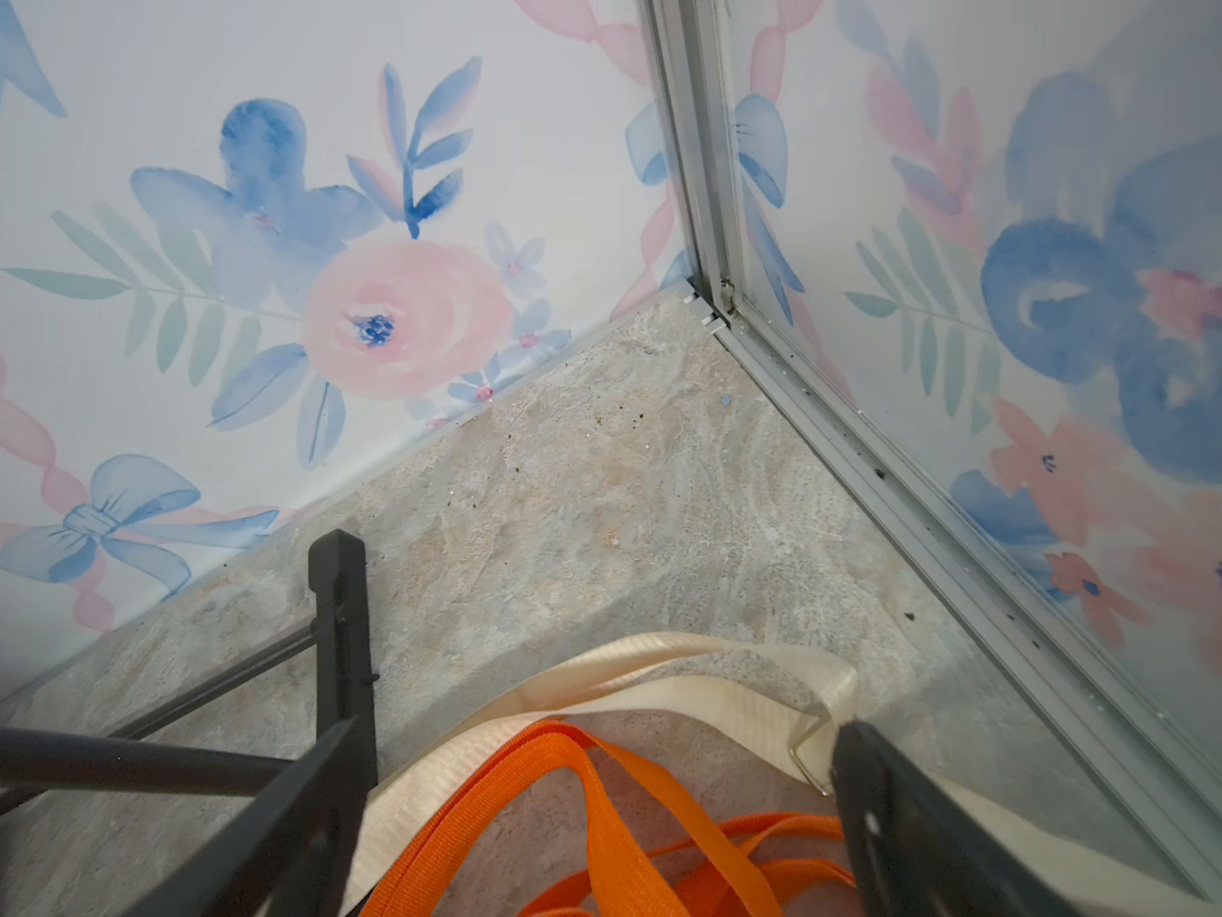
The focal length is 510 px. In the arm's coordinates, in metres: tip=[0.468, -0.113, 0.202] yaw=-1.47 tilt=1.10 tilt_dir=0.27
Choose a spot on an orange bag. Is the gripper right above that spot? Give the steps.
Orange bag: at (732, 886)
Going straight down, the gripper lands at: (734, 809)
Error right in the image: about 0.003 m
Error up in the image: about -0.024 m
Image right, in the arm's axes = (cos(yaw), sin(yaw)) = (cos(-1.47), sin(-1.47)) = (0.101, -0.995)
Image up, in the arm's axes = (-sin(yaw), cos(yaw)) = (0.995, 0.101)
Move = error right * image right + error up * image up = 0.003 * (0.101, -0.995) + (-0.024) * (0.995, 0.101) = (-0.024, -0.005) m
Goal = tip + move = (0.468, -0.113) + (-0.024, -0.005) = (0.444, -0.118) m
Distance to move = sqrt((-0.024)^2 + (-0.005)^2) = 0.025 m
Lined up (within 0.02 m)? 0.025 >= 0.02, so no
